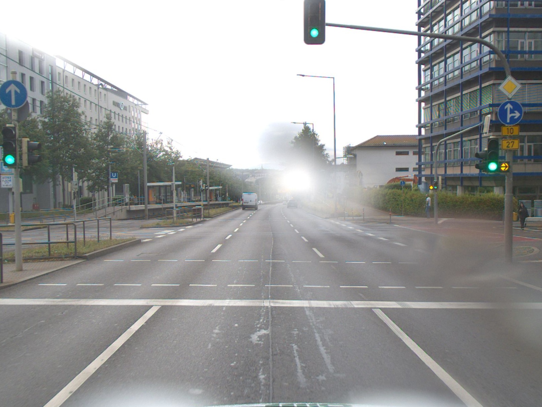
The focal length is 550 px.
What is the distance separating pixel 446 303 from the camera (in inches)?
331

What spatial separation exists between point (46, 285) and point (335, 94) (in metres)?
38.9

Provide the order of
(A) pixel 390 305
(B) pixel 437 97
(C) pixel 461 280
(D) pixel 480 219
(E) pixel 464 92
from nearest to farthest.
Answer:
(A) pixel 390 305
(C) pixel 461 280
(D) pixel 480 219
(E) pixel 464 92
(B) pixel 437 97

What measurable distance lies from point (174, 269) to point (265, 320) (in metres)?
5.60

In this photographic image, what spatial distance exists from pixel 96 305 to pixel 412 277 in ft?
20.8

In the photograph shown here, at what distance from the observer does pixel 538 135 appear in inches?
1669

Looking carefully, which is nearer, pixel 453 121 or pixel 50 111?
pixel 453 121

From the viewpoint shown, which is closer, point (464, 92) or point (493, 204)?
point (493, 204)

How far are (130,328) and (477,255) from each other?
1139 cm

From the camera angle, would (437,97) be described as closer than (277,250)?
No

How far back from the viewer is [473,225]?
3488 centimetres

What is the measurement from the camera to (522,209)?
106 ft

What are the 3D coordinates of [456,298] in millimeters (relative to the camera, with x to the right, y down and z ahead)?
(2971, 1456, 8733)

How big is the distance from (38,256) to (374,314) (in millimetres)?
10097

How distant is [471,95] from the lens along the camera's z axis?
45644 millimetres

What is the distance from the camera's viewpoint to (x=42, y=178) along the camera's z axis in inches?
2808

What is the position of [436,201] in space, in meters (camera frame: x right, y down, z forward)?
(12.76, -0.11, 41.90)

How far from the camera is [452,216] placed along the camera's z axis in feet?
129

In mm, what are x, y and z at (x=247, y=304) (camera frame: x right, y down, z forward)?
(-345, 1433, 8212)

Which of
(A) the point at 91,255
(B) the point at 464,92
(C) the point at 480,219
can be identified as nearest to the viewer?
(A) the point at 91,255

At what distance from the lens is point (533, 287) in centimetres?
992

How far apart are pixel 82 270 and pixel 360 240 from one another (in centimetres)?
1219

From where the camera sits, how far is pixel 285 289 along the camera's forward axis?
9.67 m
